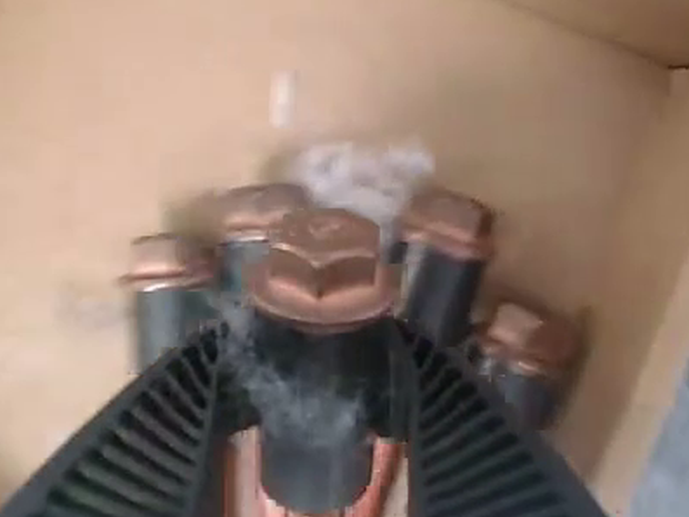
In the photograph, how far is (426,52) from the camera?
15.9cm

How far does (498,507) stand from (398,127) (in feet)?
0.293

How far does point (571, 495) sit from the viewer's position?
92mm

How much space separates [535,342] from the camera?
14.4 cm

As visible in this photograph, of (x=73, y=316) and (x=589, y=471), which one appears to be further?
(x=73, y=316)

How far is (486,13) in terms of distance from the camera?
0.157m

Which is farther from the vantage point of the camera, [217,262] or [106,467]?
[217,262]

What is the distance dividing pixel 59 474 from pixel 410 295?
0.072 metres

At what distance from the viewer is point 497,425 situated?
0.343 feet

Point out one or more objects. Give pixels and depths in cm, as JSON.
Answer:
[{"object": "cardboard box", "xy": [493, 54], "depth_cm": 15.7}]

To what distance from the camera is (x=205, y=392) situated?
112 millimetres

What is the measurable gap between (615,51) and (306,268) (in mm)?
86

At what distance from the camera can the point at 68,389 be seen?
174 mm

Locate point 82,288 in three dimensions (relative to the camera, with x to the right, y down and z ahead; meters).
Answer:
(-0.057, 0.006, 0.172)

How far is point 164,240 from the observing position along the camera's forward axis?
0.158m

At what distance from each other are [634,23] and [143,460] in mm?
111

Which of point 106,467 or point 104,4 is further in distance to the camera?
point 104,4

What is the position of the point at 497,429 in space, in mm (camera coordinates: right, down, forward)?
(20, 22, 104)
